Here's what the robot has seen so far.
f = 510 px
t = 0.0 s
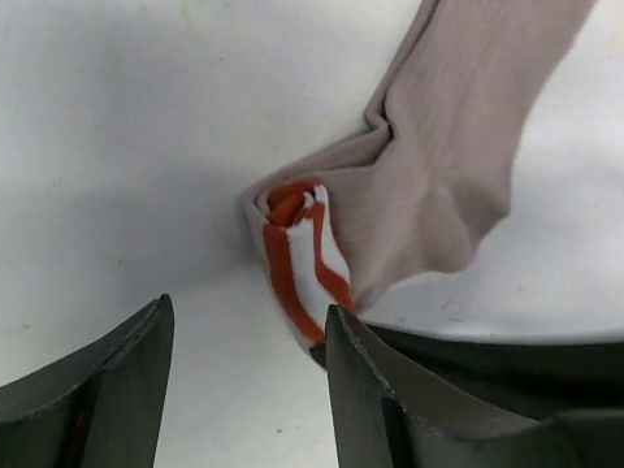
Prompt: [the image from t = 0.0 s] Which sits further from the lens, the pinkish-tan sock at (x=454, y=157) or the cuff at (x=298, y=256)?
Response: The pinkish-tan sock.

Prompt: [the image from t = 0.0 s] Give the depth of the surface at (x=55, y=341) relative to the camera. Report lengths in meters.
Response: 0.162 metres.

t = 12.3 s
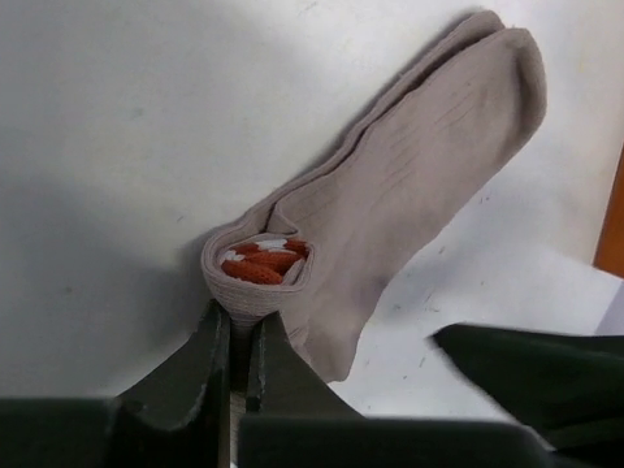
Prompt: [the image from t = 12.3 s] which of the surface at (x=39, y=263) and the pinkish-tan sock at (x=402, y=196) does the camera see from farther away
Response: The pinkish-tan sock at (x=402, y=196).

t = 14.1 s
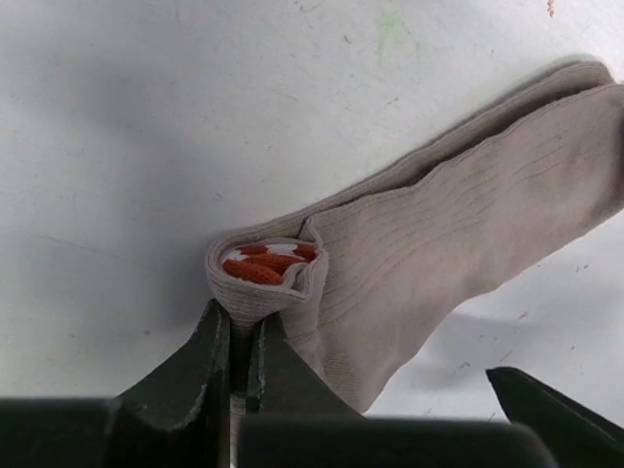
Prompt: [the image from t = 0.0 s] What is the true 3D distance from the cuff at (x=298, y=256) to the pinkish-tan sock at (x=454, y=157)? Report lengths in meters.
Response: 0.105 metres.

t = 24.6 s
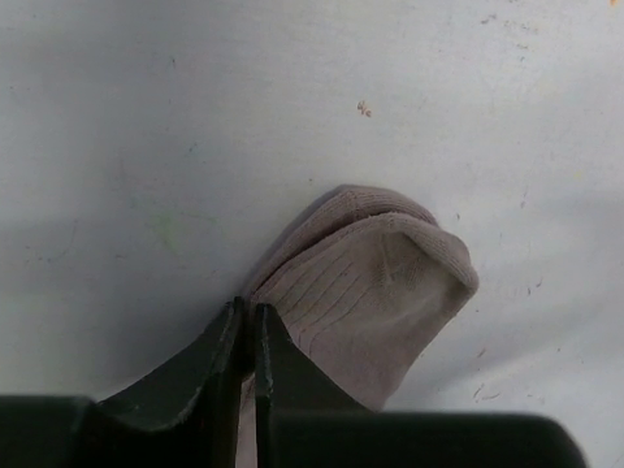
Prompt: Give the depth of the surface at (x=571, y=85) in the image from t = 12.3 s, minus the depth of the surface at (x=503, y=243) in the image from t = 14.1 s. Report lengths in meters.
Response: 0.085 metres.

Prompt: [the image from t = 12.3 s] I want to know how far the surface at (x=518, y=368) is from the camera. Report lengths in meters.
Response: 0.173 metres.

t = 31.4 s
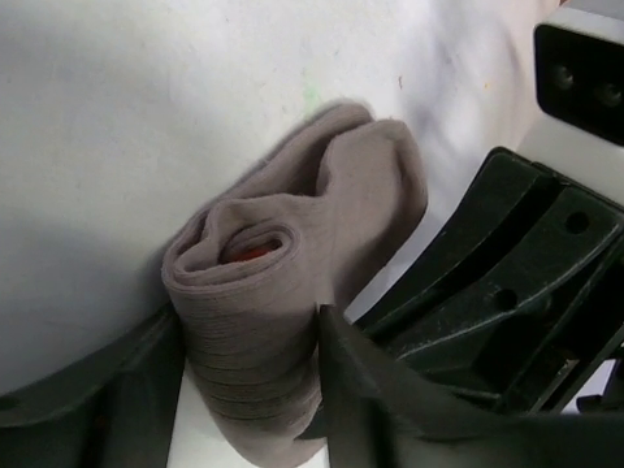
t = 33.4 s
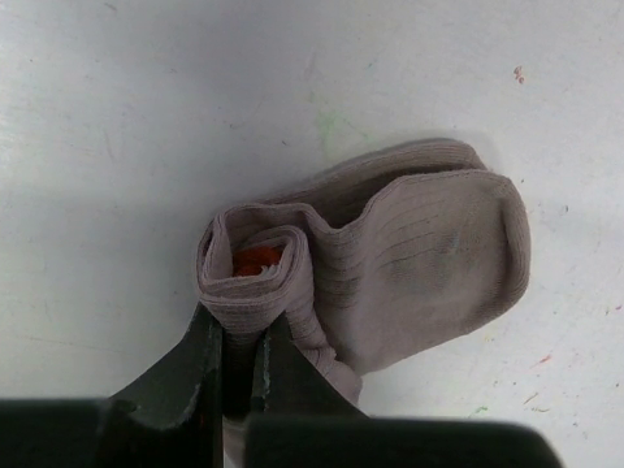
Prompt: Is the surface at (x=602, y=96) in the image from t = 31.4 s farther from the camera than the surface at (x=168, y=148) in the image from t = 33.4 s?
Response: Yes.

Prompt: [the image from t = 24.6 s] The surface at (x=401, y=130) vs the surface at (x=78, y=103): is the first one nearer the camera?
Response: No.

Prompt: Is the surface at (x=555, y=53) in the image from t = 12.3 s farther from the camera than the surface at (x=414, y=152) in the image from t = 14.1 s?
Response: Yes.

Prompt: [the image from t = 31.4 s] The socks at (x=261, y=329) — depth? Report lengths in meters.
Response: 0.134 metres.

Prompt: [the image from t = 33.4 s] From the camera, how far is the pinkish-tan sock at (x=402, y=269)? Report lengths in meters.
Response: 0.174 metres.

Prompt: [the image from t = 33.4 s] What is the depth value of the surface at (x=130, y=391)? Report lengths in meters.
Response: 0.079 metres.

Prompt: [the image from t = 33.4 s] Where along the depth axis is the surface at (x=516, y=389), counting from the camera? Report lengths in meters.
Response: 0.255 metres.

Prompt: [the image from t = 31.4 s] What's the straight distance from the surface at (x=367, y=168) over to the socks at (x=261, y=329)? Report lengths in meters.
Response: 0.079 metres.

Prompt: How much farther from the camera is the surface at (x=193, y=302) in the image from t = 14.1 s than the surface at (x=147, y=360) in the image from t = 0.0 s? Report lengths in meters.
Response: 0.045 metres.

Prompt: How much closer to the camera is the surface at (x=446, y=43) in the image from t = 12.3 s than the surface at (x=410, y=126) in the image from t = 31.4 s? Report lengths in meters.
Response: 0.048 metres.

